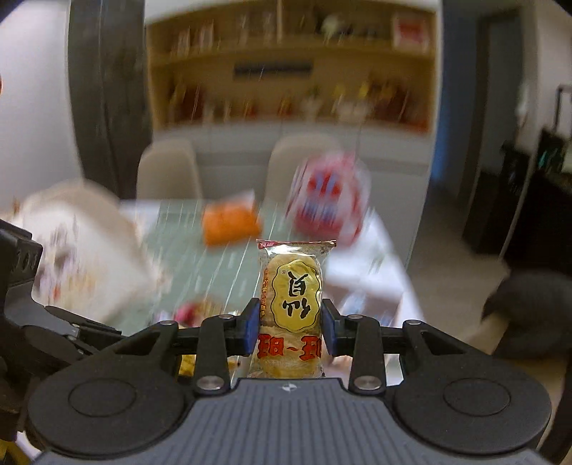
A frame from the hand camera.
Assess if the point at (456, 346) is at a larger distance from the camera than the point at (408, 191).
no
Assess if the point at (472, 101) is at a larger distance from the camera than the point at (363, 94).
yes
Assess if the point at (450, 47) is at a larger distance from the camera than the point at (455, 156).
no
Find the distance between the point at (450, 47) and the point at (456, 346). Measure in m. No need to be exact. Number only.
3.4
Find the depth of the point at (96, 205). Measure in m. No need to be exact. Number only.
0.6
